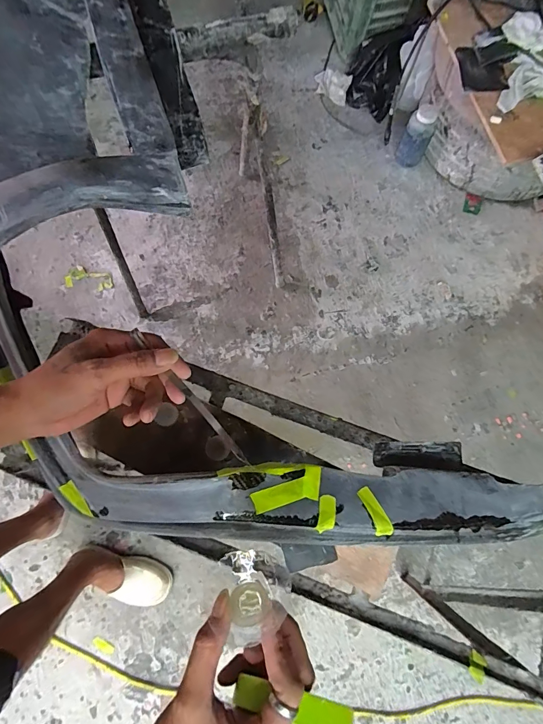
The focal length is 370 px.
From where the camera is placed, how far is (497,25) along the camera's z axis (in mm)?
965

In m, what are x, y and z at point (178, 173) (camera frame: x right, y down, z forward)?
(-0.099, -0.200, 0.390)

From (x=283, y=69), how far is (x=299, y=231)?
29.44 inches

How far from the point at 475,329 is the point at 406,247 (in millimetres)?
360

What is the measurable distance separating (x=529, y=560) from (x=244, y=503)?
1092 mm

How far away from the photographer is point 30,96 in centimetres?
42.5

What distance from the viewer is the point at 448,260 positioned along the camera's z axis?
125.6 centimetres

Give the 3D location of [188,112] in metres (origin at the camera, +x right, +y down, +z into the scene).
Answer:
(-0.106, -0.318, 0.469)

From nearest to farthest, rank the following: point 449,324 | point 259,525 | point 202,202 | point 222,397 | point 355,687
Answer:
point 259,525, point 222,397, point 355,687, point 449,324, point 202,202

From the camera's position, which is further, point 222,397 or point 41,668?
point 41,668

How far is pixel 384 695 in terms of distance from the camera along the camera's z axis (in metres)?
0.938

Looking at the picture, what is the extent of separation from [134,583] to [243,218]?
117.4cm

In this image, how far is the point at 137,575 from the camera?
3.137 feet

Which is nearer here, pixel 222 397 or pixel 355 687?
pixel 222 397

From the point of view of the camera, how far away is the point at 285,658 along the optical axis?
0.820 ft

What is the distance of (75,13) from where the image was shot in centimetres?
43.6

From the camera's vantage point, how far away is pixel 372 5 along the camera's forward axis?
1265 millimetres

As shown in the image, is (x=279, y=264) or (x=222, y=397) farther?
(x=279, y=264)

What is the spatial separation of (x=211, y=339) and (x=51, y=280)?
0.611 m

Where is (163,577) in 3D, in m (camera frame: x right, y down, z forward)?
(-0.287, 0.571, 0.974)

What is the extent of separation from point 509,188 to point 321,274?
70.6cm

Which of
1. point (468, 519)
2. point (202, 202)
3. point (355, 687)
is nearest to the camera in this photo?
point (468, 519)

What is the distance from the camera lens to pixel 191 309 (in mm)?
1222
